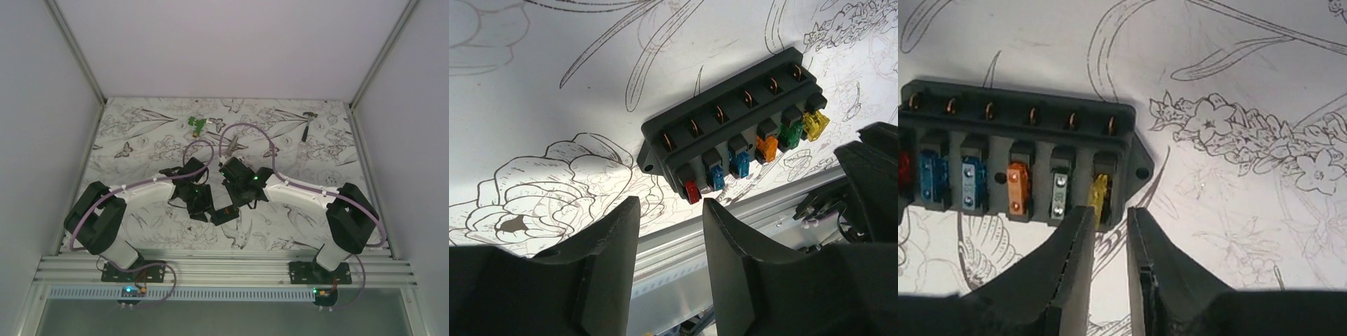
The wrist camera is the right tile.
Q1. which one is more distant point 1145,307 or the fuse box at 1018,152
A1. The fuse box at 1018,152

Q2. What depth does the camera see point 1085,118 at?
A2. 18.1 cm

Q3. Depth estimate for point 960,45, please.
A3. 18.4 cm

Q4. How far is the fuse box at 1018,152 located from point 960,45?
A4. 5.3 cm

